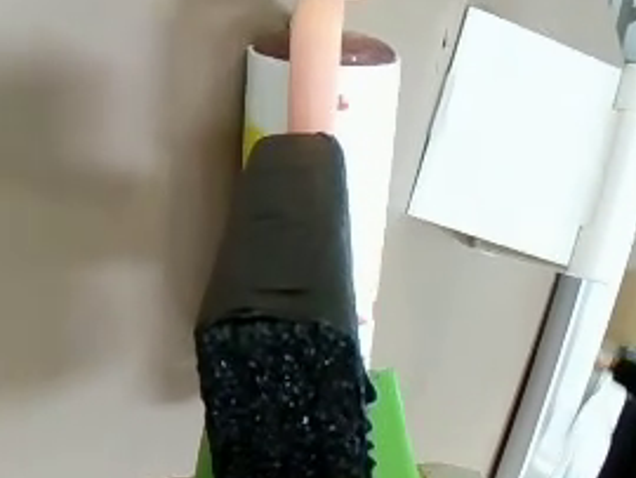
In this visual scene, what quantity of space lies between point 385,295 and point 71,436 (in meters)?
0.199

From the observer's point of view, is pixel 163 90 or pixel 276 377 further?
pixel 163 90

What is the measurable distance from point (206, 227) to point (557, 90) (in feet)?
0.709

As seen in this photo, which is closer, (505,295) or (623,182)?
(623,182)

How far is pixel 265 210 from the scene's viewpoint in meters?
0.128

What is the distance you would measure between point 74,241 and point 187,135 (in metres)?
0.047

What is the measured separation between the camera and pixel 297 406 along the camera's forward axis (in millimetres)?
100

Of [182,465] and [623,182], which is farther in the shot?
[623,182]

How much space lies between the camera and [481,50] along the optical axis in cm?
38.7

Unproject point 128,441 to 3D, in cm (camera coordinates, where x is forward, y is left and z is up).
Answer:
(24.7, 5.7, -6.1)

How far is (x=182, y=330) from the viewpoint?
0.839 ft

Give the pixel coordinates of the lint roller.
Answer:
(330, 109)

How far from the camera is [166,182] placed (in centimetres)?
22.7

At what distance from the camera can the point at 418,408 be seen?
494 mm

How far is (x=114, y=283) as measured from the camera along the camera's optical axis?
221 mm

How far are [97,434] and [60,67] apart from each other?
0.354 feet

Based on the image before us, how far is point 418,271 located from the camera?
427 millimetres

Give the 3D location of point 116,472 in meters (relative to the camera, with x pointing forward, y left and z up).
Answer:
(0.246, 0.060, -0.071)
